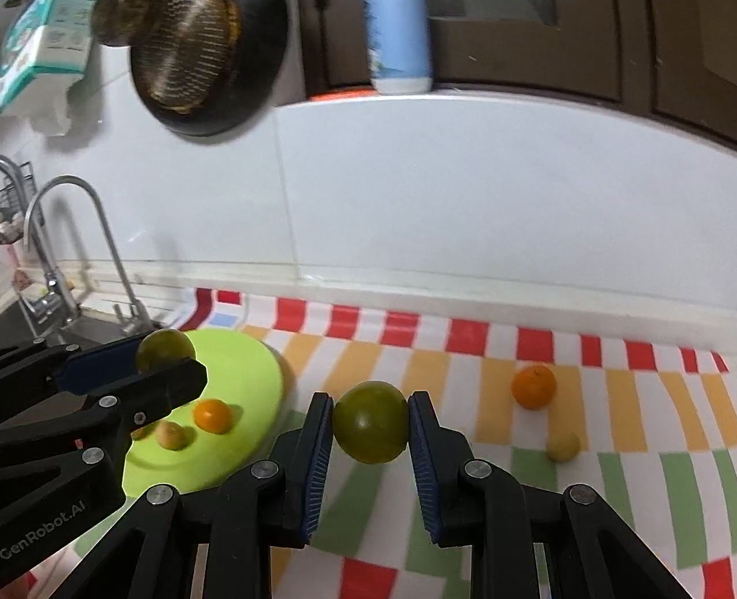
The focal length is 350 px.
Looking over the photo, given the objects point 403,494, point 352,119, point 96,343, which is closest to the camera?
point 403,494

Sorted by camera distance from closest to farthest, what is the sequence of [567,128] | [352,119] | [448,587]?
[448,587], [567,128], [352,119]

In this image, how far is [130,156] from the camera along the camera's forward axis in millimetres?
397

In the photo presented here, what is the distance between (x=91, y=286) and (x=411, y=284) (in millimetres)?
639

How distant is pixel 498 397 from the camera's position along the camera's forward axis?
302 mm

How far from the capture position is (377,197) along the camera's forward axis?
13.82 inches

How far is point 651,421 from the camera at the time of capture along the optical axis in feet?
0.798

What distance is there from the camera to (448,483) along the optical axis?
76 mm

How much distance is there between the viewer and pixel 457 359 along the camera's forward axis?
35.0 cm

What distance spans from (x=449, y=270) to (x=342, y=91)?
9.31 inches

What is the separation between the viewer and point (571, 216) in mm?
303

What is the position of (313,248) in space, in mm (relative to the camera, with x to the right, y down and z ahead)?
(-63, -59, 404)

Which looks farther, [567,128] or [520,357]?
[520,357]

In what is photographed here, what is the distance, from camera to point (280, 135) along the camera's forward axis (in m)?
0.338

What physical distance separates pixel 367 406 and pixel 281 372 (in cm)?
22.5

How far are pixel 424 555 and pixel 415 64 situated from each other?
40.2 cm

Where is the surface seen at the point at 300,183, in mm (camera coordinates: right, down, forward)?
(-73, -126, 364)

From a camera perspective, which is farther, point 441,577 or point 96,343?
point 96,343

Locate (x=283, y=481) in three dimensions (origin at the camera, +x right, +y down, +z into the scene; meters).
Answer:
(-0.021, 0.046, 0.079)

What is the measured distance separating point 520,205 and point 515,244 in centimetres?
4.1

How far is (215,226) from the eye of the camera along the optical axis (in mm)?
424

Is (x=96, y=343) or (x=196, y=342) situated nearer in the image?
(x=196, y=342)

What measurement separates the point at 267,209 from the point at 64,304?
482 millimetres
